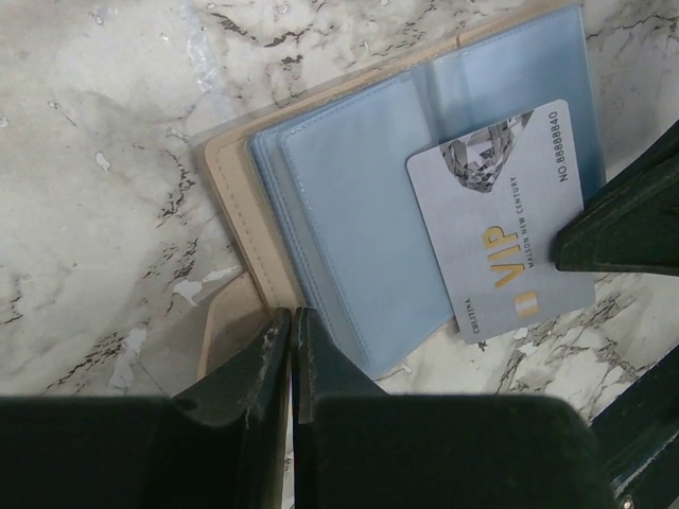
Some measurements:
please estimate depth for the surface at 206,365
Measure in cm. 14.5cm.
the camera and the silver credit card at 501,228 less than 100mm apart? No.
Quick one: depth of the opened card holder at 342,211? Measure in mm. 147mm.
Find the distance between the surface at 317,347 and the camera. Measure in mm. 106mm.
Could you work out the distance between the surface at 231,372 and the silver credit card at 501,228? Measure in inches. 4.6in.
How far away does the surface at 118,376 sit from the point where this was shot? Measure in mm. 132mm.
